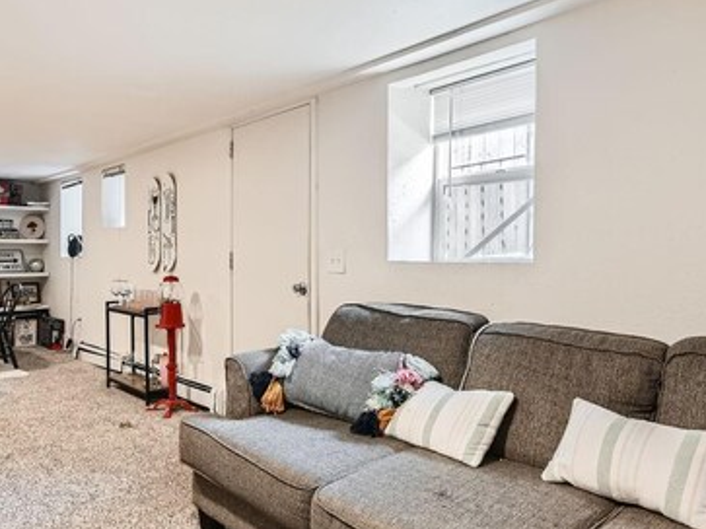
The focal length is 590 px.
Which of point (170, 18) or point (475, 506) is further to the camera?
point (170, 18)

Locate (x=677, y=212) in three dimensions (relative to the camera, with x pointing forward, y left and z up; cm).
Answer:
(217, -110, 18)

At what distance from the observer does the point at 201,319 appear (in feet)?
14.4

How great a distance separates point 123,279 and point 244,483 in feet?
12.8

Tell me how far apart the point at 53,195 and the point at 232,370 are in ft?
18.1

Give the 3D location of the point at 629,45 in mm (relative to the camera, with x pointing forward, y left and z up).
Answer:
(2258, -986, 796)

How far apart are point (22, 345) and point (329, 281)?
506cm

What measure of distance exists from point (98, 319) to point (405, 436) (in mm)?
4627

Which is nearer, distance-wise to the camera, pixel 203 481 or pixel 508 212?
pixel 203 481

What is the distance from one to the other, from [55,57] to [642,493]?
113 inches

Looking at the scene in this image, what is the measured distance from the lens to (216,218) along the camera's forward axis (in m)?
4.20

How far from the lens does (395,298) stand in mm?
3010

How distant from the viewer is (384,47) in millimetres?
2738

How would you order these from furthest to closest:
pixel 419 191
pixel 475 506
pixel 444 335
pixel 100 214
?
pixel 100 214, pixel 419 191, pixel 444 335, pixel 475 506

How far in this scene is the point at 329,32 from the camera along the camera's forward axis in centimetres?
253

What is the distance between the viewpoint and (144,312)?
171 inches

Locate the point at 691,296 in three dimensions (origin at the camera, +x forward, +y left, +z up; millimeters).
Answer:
(2159, -1130, -106)

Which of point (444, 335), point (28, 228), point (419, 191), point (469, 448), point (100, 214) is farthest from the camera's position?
point (28, 228)

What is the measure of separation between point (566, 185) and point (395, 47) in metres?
1.00

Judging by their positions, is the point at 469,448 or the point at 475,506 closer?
the point at 475,506

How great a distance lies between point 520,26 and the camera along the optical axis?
2.51m

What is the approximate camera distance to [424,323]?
256 cm

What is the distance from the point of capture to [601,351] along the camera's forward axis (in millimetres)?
2077
